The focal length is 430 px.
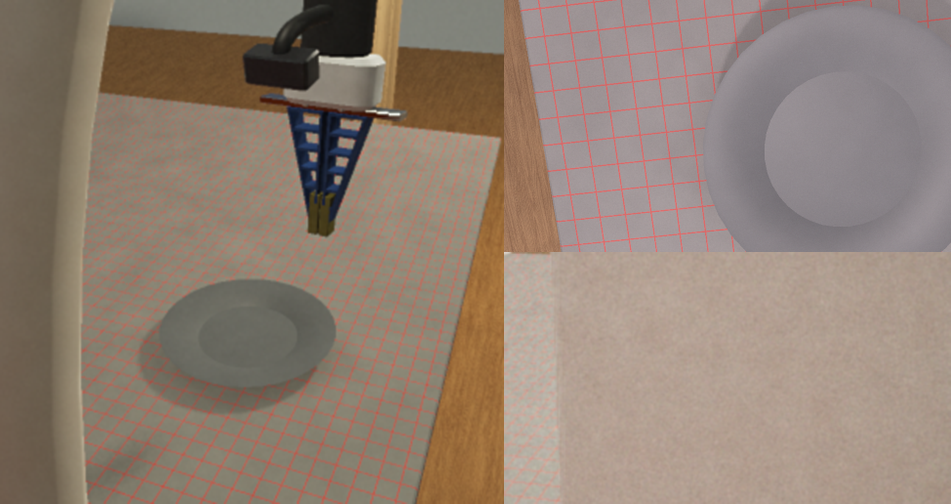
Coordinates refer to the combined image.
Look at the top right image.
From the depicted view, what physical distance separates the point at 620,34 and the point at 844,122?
0.158 meters

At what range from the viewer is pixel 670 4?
0.942 ft

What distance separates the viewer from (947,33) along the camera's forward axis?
278mm

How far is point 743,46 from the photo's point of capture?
0.287 meters

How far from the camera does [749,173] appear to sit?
0.284m

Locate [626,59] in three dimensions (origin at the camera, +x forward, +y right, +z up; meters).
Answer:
(0.292, -0.067, 0.044)

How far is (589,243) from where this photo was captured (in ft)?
0.998

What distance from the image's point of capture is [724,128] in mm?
279

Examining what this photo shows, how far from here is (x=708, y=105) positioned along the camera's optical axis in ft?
0.956

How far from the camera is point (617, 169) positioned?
299mm

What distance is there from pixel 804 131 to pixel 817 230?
6.8cm

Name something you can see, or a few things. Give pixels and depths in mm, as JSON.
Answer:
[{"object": "plate", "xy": [847, 146], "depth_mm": 284}]

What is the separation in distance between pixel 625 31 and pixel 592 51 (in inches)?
1.01

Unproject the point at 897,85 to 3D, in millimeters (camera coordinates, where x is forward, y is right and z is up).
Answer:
(278, 111, 26)
